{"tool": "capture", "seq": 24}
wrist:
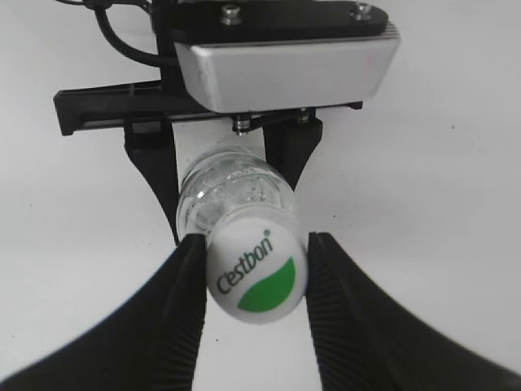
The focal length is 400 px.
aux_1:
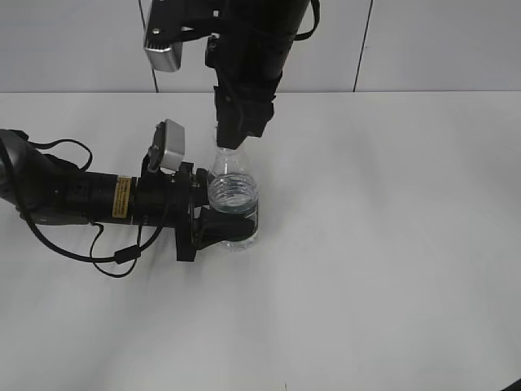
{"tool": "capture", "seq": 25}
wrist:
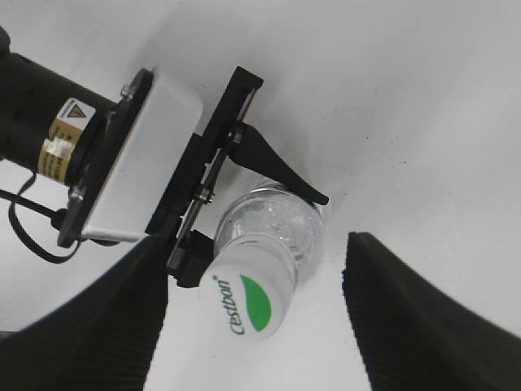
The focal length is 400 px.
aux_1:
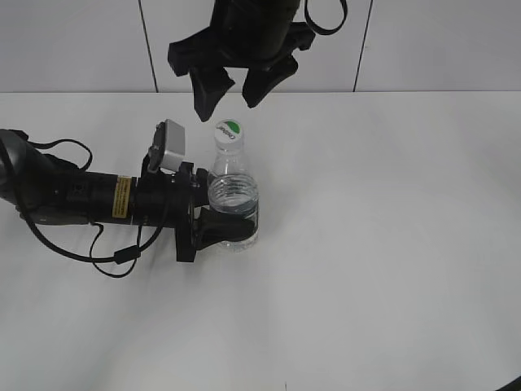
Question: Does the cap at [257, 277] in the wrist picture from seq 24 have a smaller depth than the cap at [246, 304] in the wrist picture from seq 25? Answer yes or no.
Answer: Yes.

